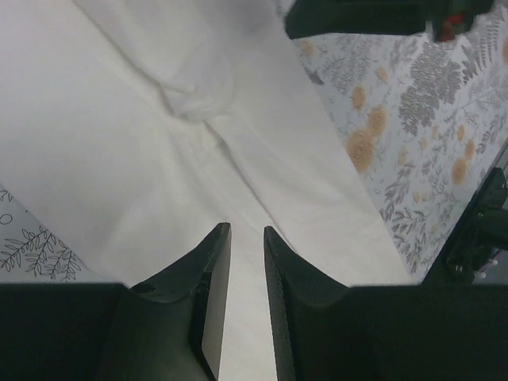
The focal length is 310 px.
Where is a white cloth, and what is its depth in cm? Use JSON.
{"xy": [131, 182], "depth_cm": 21.2}
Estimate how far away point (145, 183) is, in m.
0.22
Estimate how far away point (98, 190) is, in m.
0.20
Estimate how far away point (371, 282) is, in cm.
37.4
